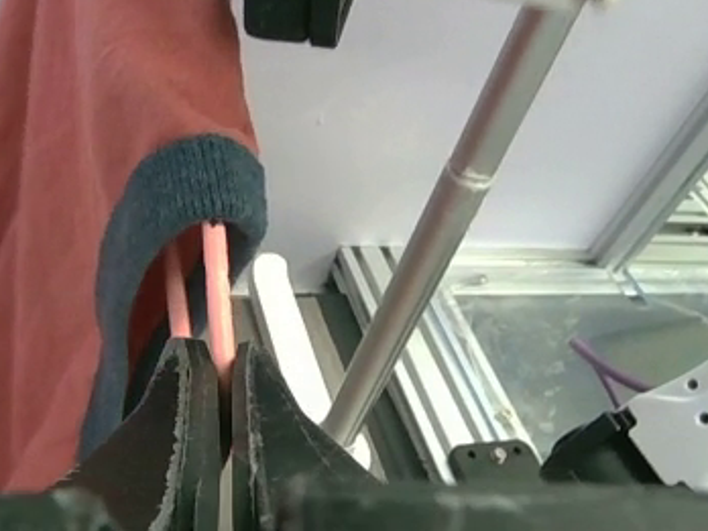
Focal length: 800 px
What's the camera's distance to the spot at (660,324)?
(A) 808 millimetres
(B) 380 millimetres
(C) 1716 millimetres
(A)
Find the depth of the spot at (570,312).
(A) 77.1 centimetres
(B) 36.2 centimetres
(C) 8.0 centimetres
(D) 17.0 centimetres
(A)
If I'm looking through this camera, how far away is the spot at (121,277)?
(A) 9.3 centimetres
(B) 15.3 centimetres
(B)
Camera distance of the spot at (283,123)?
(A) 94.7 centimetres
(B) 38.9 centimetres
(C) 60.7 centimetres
(C)
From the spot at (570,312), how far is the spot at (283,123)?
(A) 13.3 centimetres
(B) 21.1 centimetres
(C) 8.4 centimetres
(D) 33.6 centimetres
(D)
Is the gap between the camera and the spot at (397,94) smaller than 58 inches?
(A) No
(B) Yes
(B)
